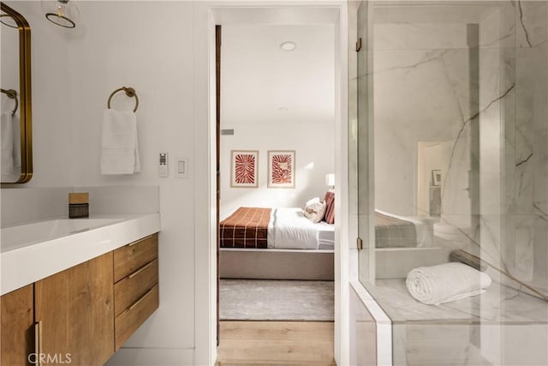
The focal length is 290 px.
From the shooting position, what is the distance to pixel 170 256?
1.75m

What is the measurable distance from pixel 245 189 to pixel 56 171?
4.65 m

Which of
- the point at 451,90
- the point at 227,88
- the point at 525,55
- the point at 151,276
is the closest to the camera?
the point at 525,55

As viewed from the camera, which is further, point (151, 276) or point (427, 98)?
point (151, 276)

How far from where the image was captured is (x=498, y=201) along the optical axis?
893mm

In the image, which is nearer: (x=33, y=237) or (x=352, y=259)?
(x=33, y=237)

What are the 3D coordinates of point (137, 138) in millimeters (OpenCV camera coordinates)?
(-805, -262, 1728)

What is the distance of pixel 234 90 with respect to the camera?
397 centimetres

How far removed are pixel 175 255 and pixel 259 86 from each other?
2.67 meters

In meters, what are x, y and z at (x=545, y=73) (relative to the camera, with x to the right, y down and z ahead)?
(0.74, -0.30, 0.80)

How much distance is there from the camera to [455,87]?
1010mm

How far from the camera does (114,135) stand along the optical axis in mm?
1665

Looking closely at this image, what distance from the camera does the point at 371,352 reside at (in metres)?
1.24

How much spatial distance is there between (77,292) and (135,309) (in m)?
0.48

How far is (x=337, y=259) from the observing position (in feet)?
5.80

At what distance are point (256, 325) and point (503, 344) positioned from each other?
5.54 ft

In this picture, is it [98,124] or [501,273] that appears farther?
[98,124]

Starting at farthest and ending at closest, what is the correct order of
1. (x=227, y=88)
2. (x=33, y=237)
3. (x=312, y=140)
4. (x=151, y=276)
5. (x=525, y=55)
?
(x=312, y=140), (x=227, y=88), (x=151, y=276), (x=33, y=237), (x=525, y=55)

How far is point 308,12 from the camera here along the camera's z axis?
172 centimetres

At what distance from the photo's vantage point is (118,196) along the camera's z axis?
69.3 inches

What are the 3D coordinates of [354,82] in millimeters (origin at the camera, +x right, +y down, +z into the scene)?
(467, -584, 1709)

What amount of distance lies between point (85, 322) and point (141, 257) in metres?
0.49

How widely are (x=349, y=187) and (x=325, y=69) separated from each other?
1.94 metres
